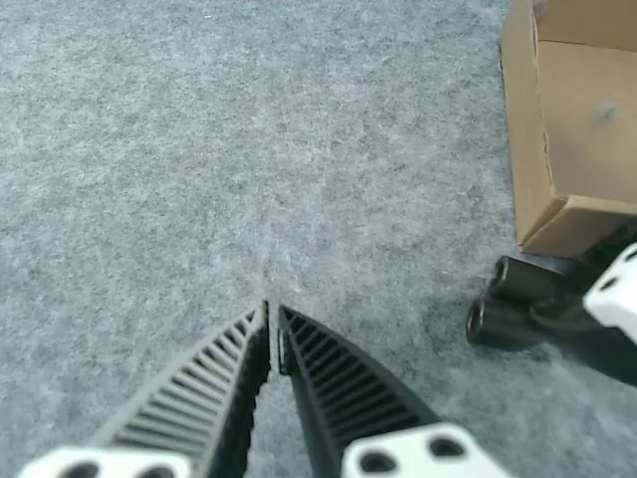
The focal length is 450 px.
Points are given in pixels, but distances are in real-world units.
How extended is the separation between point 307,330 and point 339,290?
98 millimetres

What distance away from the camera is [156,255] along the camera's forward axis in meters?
0.23

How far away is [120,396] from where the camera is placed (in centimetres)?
19.4

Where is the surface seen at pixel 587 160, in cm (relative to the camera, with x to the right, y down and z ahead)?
(14.9, -4.6, 25.0)

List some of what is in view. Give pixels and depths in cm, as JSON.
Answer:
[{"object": "sleeves", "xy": [512, 299], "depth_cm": 18.7}]

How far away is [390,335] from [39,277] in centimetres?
17.2

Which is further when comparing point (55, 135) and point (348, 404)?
point (55, 135)

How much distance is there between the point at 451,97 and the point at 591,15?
0.10 m

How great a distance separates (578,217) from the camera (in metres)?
0.19

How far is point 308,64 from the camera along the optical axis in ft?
0.91

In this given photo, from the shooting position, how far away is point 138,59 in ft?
0.93

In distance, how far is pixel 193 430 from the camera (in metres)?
0.08

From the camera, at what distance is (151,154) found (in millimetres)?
253

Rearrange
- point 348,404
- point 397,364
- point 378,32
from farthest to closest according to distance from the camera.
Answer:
point 378,32 > point 397,364 > point 348,404

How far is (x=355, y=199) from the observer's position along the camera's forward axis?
23.7 centimetres

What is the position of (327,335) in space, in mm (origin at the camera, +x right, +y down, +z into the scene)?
(3, 23, 112)

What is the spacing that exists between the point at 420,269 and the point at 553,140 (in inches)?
4.58

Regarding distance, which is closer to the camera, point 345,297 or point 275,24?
point 345,297
